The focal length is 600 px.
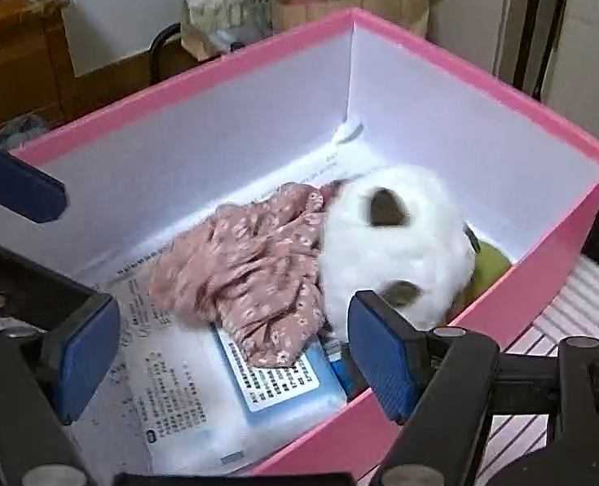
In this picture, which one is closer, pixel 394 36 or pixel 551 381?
pixel 551 381

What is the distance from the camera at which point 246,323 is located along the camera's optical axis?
28.8cm

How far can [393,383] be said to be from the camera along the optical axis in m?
0.112

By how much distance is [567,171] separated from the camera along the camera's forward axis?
309 millimetres

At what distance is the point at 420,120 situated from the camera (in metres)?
0.387

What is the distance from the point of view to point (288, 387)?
0.921 ft

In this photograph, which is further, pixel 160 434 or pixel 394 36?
pixel 394 36

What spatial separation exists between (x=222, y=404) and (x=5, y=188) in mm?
142

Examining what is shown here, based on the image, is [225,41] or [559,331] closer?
[559,331]

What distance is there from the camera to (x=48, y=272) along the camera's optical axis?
0.163 m

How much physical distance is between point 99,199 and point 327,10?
841 millimetres

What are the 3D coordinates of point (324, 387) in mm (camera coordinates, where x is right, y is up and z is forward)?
(13, -68, 280)

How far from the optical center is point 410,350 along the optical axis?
109 millimetres

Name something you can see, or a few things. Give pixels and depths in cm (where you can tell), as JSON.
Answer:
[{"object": "panda", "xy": [392, 249], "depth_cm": 25.3}, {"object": "box", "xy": [526, 298]}, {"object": "green sponge", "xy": [490, 261], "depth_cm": 33.5}]

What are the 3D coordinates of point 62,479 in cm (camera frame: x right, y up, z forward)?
(-2.4, -2.6, 5.7)

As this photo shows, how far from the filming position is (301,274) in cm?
30.0

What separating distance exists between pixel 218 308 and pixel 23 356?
7.94 inches

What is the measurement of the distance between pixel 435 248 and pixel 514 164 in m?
0.120
